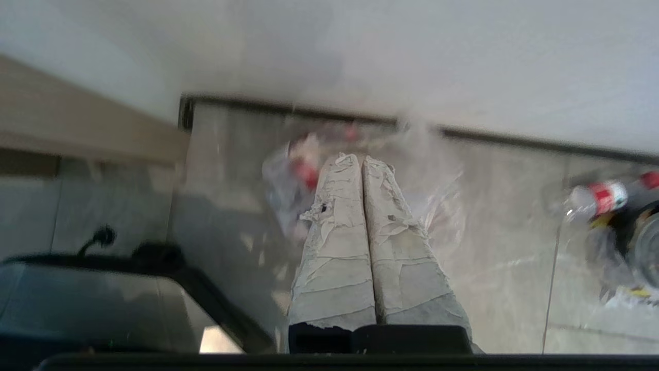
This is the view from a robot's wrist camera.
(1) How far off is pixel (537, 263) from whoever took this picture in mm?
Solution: I'd estimate 702 mm.
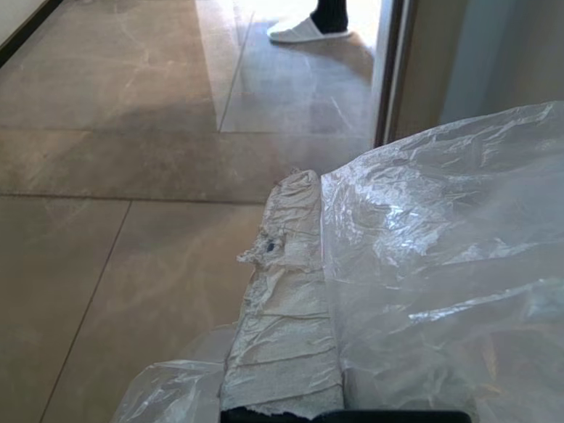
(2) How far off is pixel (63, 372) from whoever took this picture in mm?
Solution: I'd estimate 777 mm.
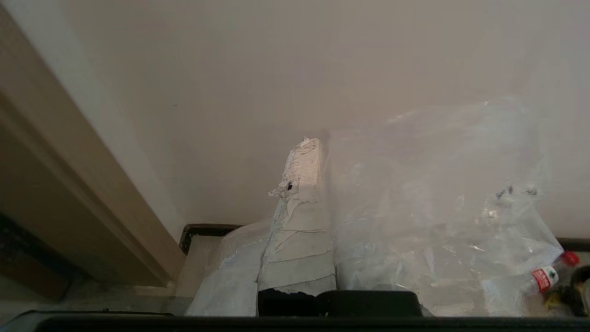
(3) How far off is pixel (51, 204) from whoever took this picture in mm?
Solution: I'd estimate 478 mm.
